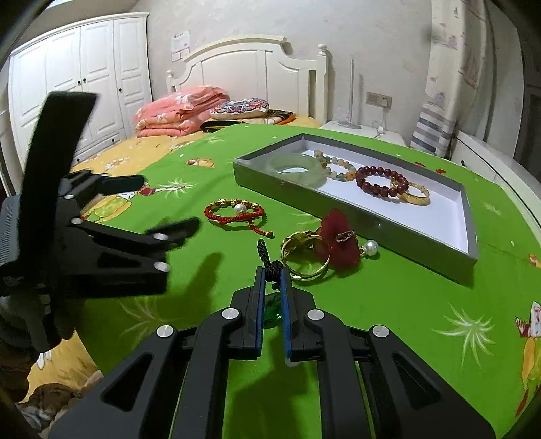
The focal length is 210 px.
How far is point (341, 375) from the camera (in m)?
0.044
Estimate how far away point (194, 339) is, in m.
0.063
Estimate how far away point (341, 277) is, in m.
0.156
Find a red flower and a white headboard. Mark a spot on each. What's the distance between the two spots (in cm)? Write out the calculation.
Red flower: pixel (344, 253), depth ≈ 15.4 cm
White headboard: pixel (249, 66), depth ≈ 125.2 cm
Offset across the image ≈ 123.5 cm
Depth offset = 125.2 - 15.4 = 109.8 cm
Distance = sqrt(offset across the image^2 + depth offset^2) = sqrt(123.5^2 + 109.8^2) = 165.3 cm
